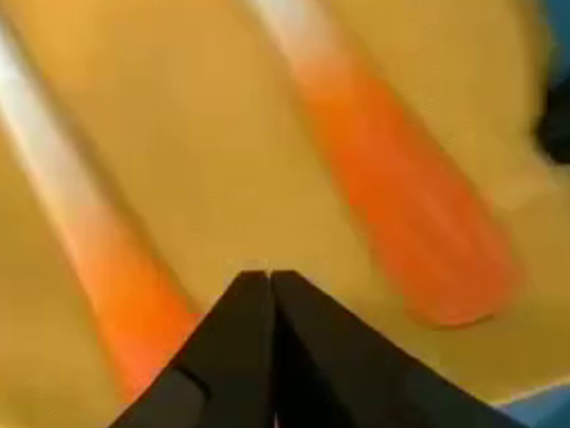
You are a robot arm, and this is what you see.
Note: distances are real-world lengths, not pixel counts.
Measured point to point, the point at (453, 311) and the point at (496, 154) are 3.0 cm apart.
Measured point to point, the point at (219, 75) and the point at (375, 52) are 2.7 cm apart.
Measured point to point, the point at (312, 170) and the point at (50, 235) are 4.5 cm apart.
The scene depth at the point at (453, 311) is 14.1 cm.
